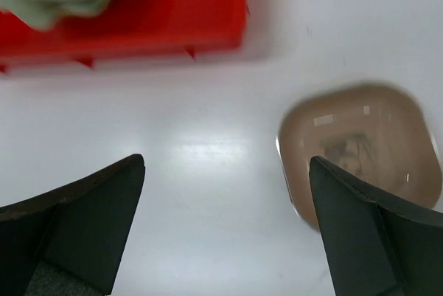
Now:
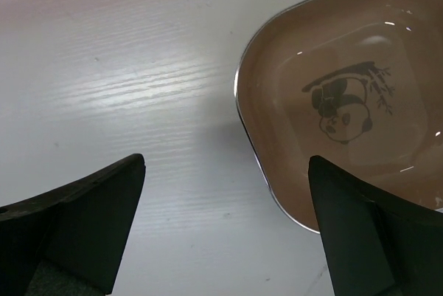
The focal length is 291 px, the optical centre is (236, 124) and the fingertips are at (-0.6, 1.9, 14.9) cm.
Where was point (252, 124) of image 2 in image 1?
[285, 163]
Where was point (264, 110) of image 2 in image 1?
[294, 156]
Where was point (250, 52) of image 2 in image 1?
[286, 120]
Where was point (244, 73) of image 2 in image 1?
[282, 131]
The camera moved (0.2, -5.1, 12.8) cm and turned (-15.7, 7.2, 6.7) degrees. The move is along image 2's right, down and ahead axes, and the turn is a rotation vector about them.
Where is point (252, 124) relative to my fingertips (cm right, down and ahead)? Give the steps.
In image 1: (285, 163)
Lens distortion: small
Without the rotation = (285, 163) rotated by (15.7, -7.2, -6.7) degrees = (247, 79)
Parallax in y = 79 − 124 = -45 px
Pixels from centre = 79 − 124 = -45 px
Depth = (focal length × move down − pixels from centre × move ahead) ÷ parallax = (291 × (-5.1) − (-45) × 12.8) ÷ (-45) = (-1484.1 − (-576)) ÷ (-45) = -908.1 ÷ (-45) = 20.2 cm
Right of the camera = (x − centre x) × depth ÷ focal length = (252 − 236) × 20.2 ÷ 291 = 1.1 cm
Down from the camera = (y − centre y) × depth ÷ focal length = (124 − 124) × 20.2 ÷ 291 = 0.0 cm
From the fingertips = (right, down, depth) − fingertips = (1.1, 0.0, 20.2) − (-0.6, 1.9, 14.9) = (1.7, -1.9, 5.3) cm
Between the fingers? no
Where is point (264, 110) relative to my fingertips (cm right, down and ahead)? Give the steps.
In image 1: (294, 156)
Lens distortion: small
Without the rotation = (294, 156) rotated by (15.7, -7.2, -6.7) degrees = (256, 71)
Parallax in y = 71 − 110 = -39 px
Pixels from centre = 71 − 124 = -53 px
Depth = (focal length × move down − pixels from centre × move ahead) ÷ parallax = (291 × (-5.1) − (-53) × 12.8) ÷ (-39) = (-1484.1 − (-678.4)) ÷ (-39) = -805.7 ÷ (-39) = 20.7 cm
Right of the camera = (x − centre x) × depth ÷ focal length = (264 − 236) × 20.7 ÷ 291 = 2.0 cm
Down from the camera = (y − centre y) × depth ÷ focal length = (110 − 124) × 20.7 ÷ 291 = -1.0 cm
From the fingertips = (right, down, depth) − fingertips = (2.0, -1.0, 20.7) − (-0.6, 1.9, 14.9) = (2.6, -2.9, 5.8) cm
Between the fingers? no
